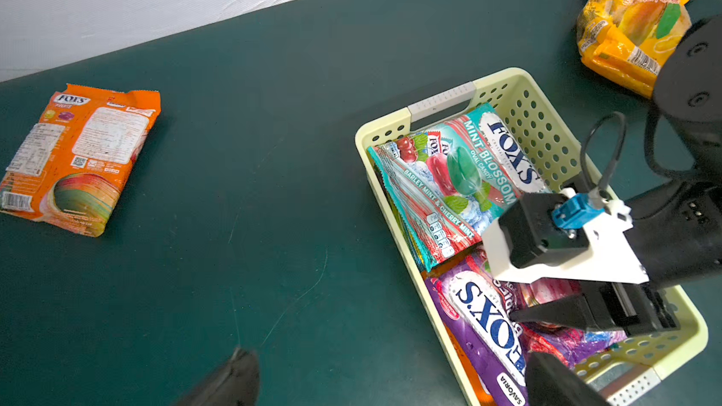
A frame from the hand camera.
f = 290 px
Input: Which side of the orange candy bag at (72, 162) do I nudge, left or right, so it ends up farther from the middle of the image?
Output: Right.
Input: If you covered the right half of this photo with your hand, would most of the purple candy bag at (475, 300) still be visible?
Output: No.
